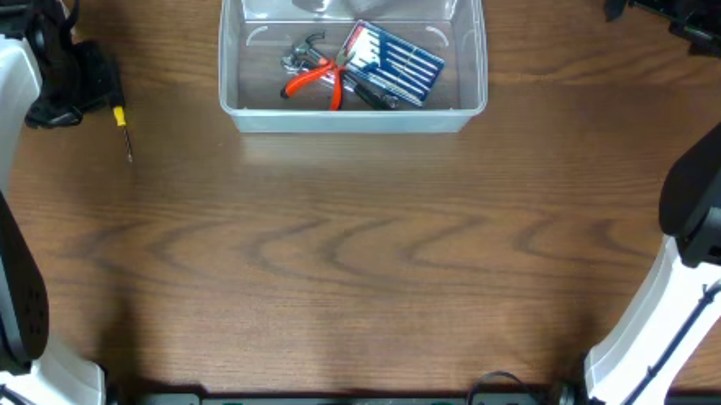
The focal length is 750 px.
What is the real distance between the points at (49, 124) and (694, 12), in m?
0.67
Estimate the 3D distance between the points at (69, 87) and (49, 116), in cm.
6.0
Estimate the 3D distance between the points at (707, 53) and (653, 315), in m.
0.33
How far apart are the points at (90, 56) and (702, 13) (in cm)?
62.2
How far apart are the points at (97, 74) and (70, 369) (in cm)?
30.6
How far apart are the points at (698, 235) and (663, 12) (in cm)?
30.0
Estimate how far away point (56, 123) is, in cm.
80.3
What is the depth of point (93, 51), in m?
0.80
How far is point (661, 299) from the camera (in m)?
0.59
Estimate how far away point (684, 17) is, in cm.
74.2
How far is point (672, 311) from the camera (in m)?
0.59
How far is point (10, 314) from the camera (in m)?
0.46
